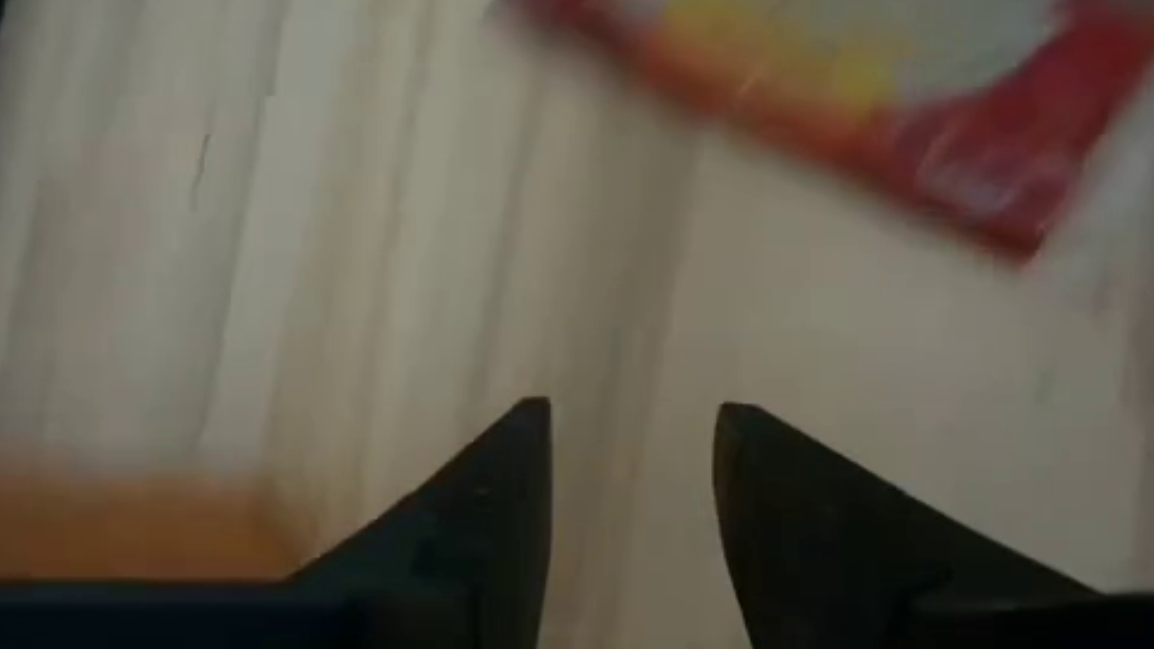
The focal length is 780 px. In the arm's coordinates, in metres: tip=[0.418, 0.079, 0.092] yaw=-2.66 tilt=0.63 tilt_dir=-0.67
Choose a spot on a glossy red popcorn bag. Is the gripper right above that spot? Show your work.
Glossy red popcorn bag: pixel (914, 13)
Spot straight below the gripper: (722, 458)
Offset right in the picture ≈ 0.055 m
Offset up in the picture ≈ 0.111 m
Picture right, in the arm's axes = (cos(yaw), sin(yaw)) = (cos(-2.66), sin(-2.66)) = (-0.886, -0.463)
Picture up, in the arm's axes = (-sin(yaw), cos(yaw)) = (0.463, -0.886)
Move = offset right × picture right + offset up × picture up = 0.055 × (-0.886, -0.463) + 0.111 × (0.463, -0.886) = (0.003, -0.124) m
Target = tip + move = (0.418, 0.079) + (0.003, -0.124) = (0.421, -0.045) m
Distance to move = √(0.003² + (-0.124)²) = 0.124 m
Lined up (within 0.02 m)? 0.124 ≥ 0.02, so no
